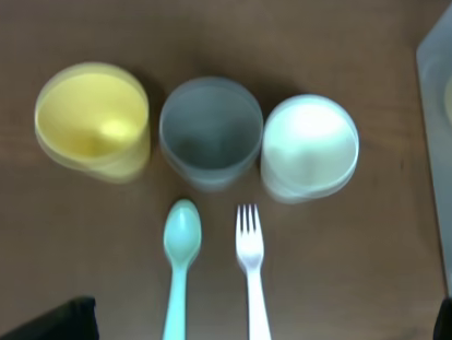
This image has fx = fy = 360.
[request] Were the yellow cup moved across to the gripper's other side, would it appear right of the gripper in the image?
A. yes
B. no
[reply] A
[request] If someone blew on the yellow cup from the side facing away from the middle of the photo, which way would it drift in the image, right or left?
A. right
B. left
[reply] A
